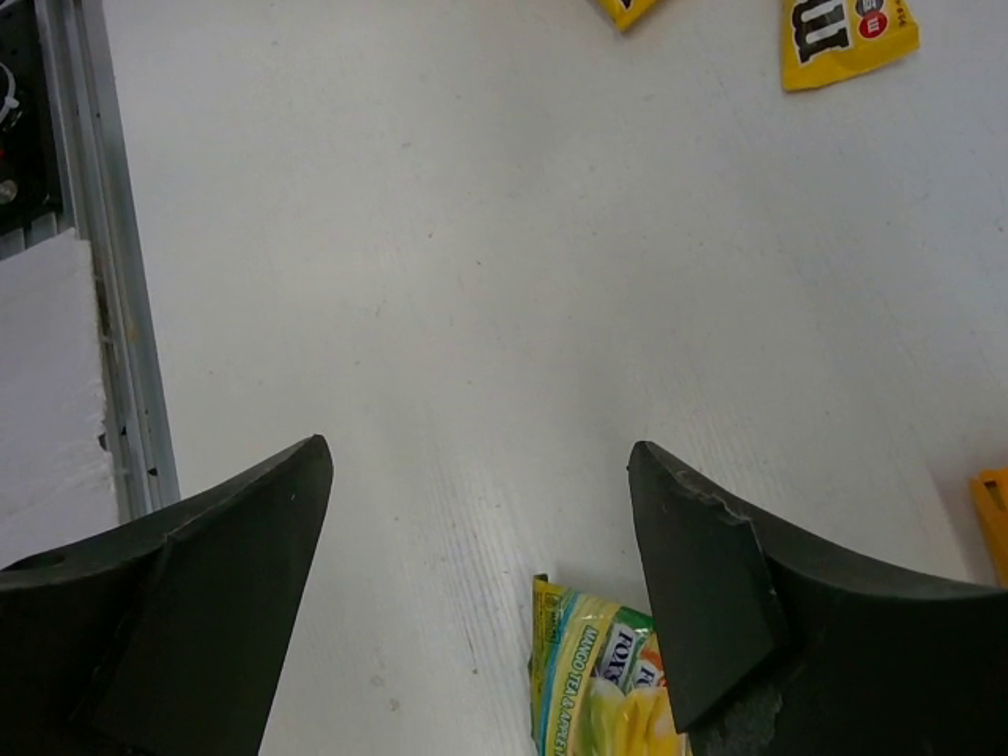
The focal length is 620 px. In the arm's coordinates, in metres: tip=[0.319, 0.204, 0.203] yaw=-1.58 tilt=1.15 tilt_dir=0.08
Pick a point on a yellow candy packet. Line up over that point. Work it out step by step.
Yellow candy packet: pixel (835, 40)
Where the gripper would land: (564, 504)
Offset right in the picture: about 0.153 m
Offset up in the picture: about 0.240 m
Picture right, in the arm's axes = (cos(yaw), sin(yaw)) = (cos(-1.58), sin(-1.58)) = (-0.009, -1.000)
Picture up, in the arm's axes = (-sin(yaw), cos(yaw)) = (1.000, -0.009)
Move = offset right * picture right + offset up * picture up = 0.153 * (-0.009, -1.000) + 0.240 * (1.000, -0.009) = (0.239, -0.155) m
New position = tip + move = (0.319, 0.204) + (0.239, -0.155) = (0.558, 0.049) m
Length of the move = sqrt(0.239^2 + (-0.155)^2) = 0.285 m
Lined up already (within 0.02 m)? 0.285 >= 0.02, so no
